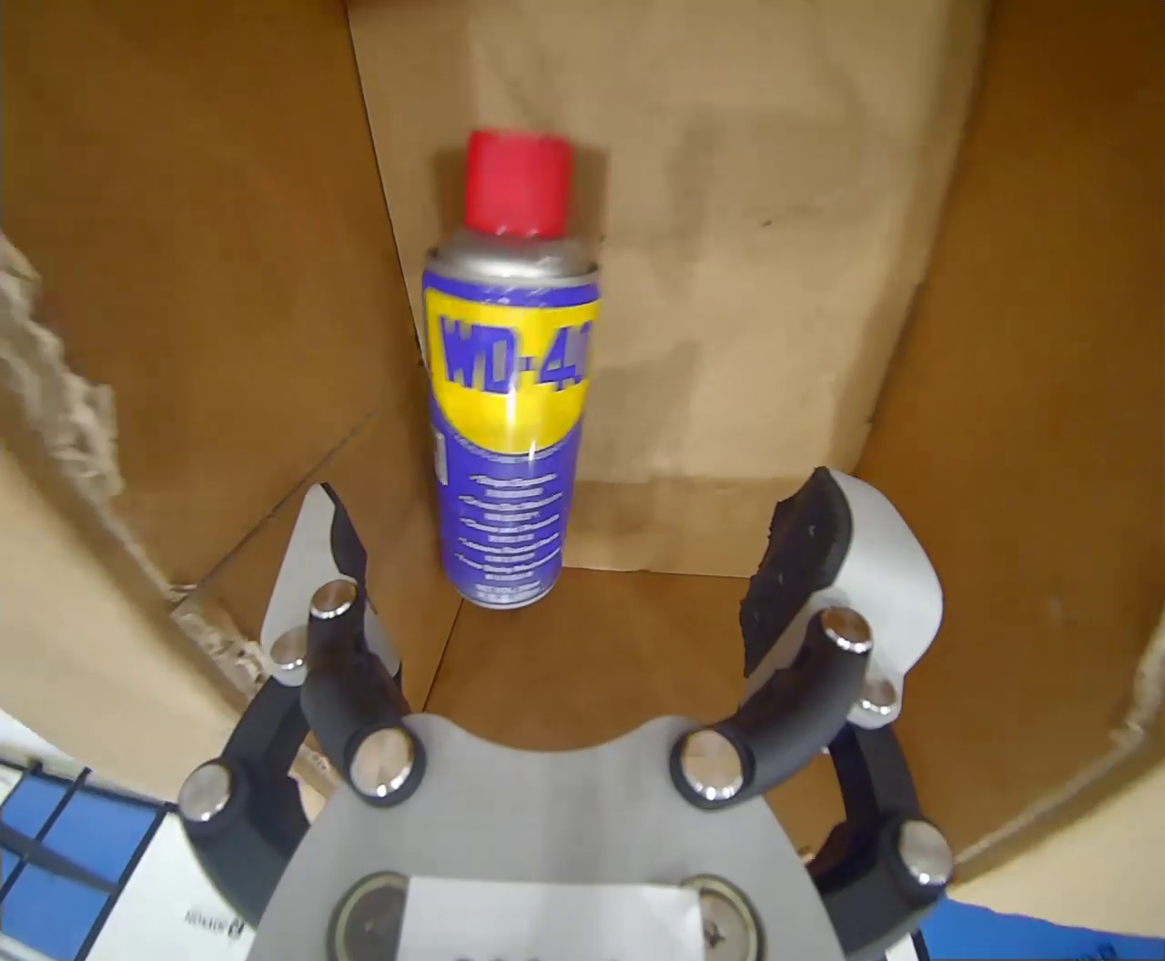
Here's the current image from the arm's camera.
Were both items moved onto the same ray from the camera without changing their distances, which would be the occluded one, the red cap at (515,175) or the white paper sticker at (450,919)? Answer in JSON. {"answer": "the red cap"}
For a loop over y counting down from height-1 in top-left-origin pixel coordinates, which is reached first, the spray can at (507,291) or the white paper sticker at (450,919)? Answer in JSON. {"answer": "the white paper sticker"}
